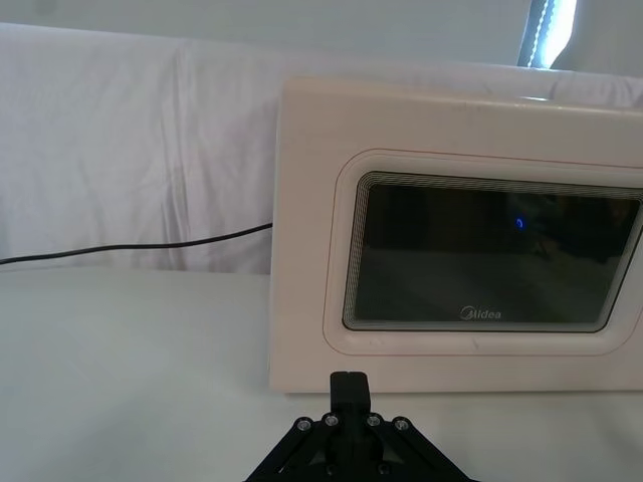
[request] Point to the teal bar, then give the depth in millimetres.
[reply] There isn't a teal bar in this view.
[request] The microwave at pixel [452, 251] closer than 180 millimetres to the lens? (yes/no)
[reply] No
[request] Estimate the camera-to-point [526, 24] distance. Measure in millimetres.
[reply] Estimated at 761 millimetres.
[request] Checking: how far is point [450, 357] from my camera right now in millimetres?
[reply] Maybe 324 millimetres.
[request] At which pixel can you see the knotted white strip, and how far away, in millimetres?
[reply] I can't find the knotted white strip in this picture.
